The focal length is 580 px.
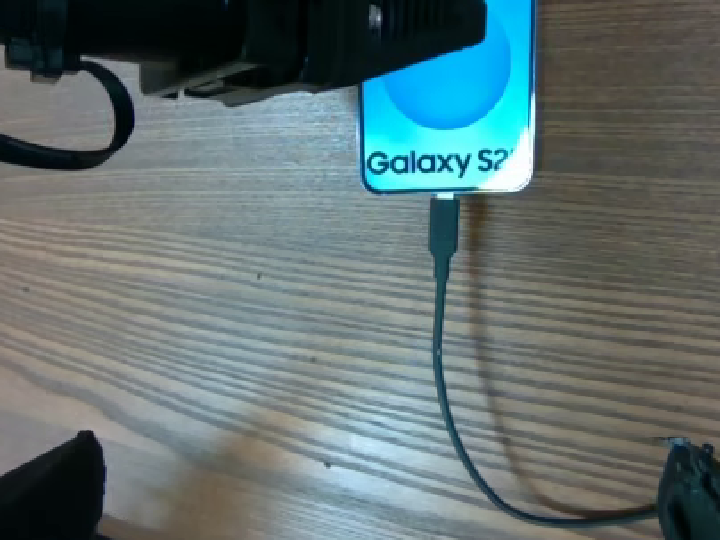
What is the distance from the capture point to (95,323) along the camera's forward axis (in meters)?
0.383

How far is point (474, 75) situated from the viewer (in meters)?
0.228

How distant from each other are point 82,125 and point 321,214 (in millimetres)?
169

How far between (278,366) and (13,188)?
8.87 inches

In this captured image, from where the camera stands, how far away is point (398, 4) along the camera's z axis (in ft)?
0.560

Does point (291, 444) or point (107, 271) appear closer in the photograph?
point (291, 444)

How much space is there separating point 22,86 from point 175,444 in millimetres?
244

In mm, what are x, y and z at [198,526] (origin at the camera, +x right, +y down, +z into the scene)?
(-105, 167, 383)

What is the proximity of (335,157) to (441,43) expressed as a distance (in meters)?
0.101

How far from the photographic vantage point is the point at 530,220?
24.1 cm

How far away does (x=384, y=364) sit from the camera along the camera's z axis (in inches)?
11.42

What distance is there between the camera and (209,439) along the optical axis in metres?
0.360

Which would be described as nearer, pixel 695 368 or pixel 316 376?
pixel 695 368

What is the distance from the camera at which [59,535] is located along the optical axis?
8.5cm

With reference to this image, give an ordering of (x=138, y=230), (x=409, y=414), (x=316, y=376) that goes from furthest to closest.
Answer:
(x=138, y=230), (x=316, y=376), (x=409, y=414)

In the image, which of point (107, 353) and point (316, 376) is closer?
point (316, 376)

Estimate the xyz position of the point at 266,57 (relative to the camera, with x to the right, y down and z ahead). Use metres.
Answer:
(-0.022, -0.051, 0.139)

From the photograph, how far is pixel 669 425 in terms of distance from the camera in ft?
0.767

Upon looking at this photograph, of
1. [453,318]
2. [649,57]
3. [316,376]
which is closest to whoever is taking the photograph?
[649,57]

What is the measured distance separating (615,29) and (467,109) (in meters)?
0.062

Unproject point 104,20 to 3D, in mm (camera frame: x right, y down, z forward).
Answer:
(-61, -60, 138)

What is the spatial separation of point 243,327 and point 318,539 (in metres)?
0.131

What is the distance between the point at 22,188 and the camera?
15.18 inches
